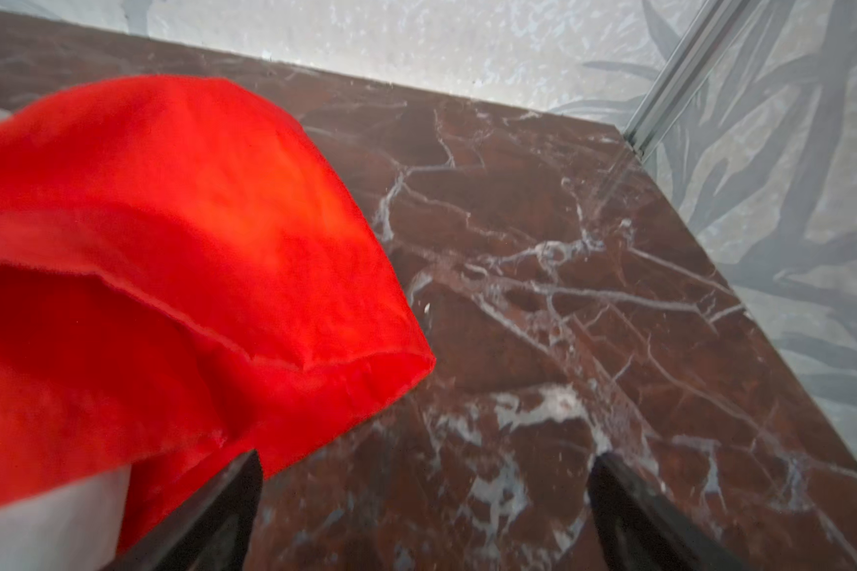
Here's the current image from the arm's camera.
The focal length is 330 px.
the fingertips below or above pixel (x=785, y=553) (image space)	above
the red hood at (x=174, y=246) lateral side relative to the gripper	left
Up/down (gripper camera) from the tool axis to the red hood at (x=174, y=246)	up
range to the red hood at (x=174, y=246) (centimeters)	13.4
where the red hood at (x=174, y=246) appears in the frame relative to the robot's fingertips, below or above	above
